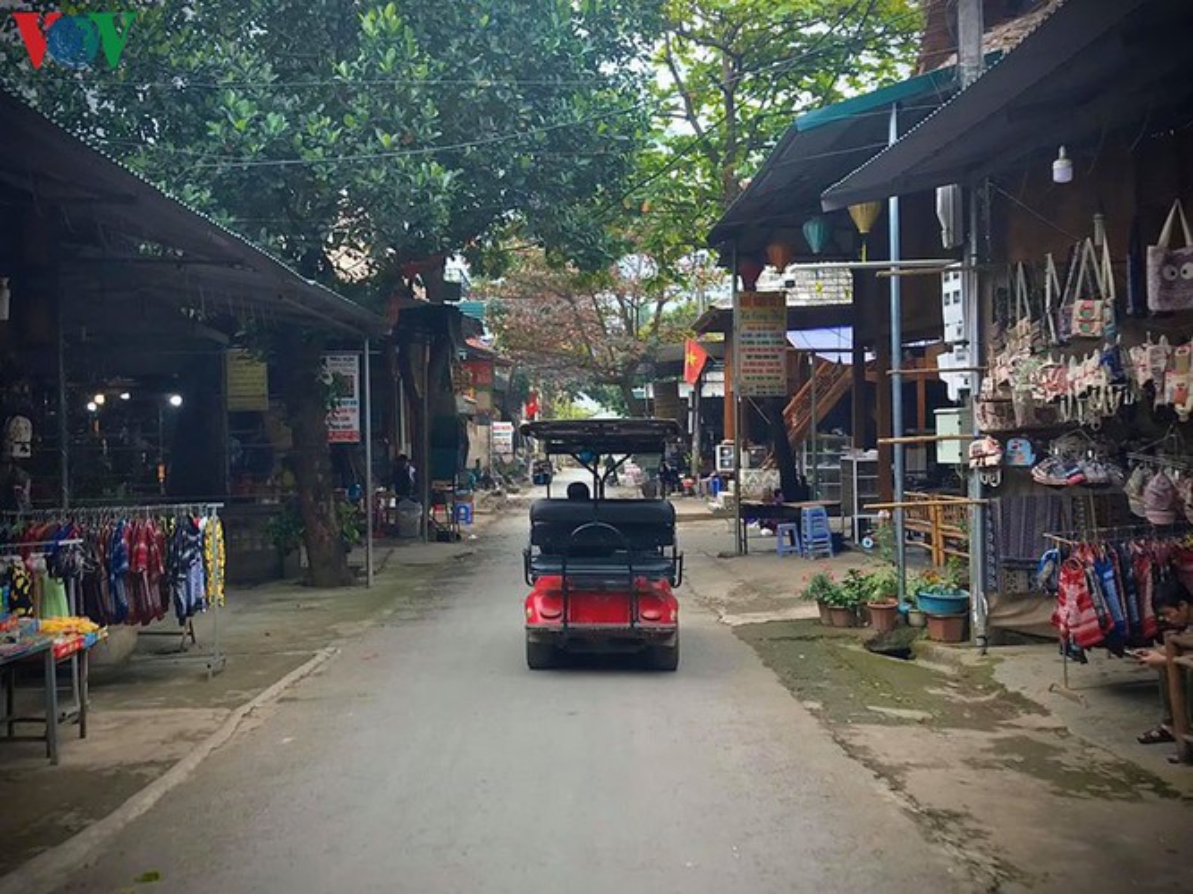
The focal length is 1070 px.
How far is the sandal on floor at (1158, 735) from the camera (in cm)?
695.3
